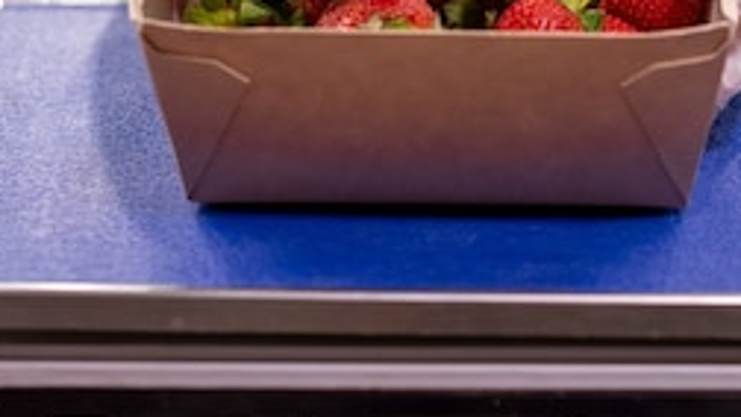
Estimate depth: the digital scale. Roughly is fine.
=> 90cm
What depth would a depth sensor at the camera report for the paper punnet tray at pixel 442,74? Roughly is fine.
=> 92cm
Depth of the point at 110,347 from the viewer? Roughly is fine.
=> 91cm
Guess how far the point at 27,295 is from the lens. Roughly is fine.
=> 90cm
What's the 3D distance the digital scale at pixel 480,368 to the paper punnet tray at pixel 442,74? Roughly is fine.
=> 8cm
From where this photo was taken, how far away is the point at 83,365? Roughly is fine.
=> 91cm
